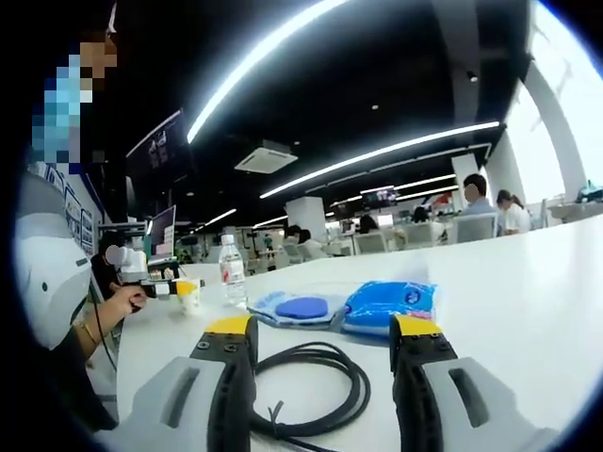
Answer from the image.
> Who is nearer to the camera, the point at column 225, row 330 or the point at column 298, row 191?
The point at column 225, row 330.
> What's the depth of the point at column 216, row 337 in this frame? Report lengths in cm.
Approx. 8 cm.
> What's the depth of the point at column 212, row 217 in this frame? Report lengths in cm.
Approx. 534 cm.
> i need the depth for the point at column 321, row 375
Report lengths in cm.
Approx. 17 cm.
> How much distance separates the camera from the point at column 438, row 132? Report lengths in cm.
Approx. 353 cm.
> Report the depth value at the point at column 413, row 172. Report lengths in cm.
Approx. 511 cm.
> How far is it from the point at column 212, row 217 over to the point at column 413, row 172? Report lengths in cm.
Approx. 599 cm.
